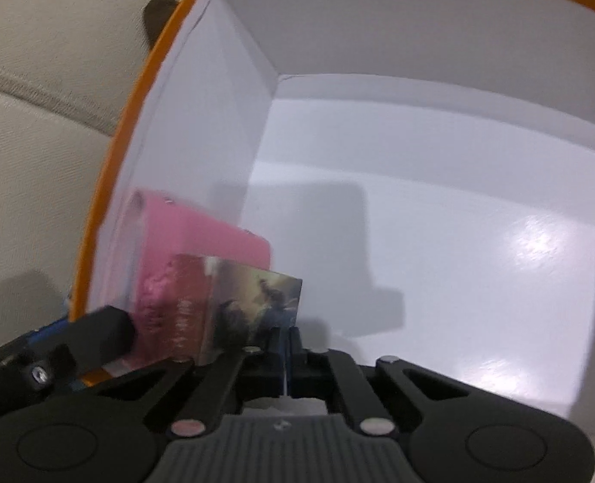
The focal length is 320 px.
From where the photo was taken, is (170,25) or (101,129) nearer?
(170,25)

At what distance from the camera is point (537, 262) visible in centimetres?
14.5

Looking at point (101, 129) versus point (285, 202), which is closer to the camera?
point (285, 202)

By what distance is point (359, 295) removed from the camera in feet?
0.58

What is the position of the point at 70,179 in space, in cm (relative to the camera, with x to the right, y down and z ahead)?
(-18.2, -5.3, 21.0)

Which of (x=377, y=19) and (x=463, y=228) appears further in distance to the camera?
(x=463, y=228)

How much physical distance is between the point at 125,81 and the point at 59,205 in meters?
0.12

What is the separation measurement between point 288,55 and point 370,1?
0.07 metres

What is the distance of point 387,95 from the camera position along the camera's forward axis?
0.618 ft

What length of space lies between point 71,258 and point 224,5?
21.8 cm

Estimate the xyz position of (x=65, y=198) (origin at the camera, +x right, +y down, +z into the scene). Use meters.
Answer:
(-0.186, -0.038, 0.208)

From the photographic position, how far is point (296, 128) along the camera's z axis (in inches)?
8.13

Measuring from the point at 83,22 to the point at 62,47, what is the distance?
3.0 centimetres

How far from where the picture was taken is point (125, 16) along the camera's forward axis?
0.20 metres

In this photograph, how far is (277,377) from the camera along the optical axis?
8.3 centimetres

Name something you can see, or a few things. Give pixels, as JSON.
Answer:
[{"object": "pink book", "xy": [199, 248]}, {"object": "picture cover", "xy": [246, 308]}]

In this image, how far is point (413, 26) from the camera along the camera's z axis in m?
0.13

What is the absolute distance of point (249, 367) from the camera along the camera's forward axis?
87mm
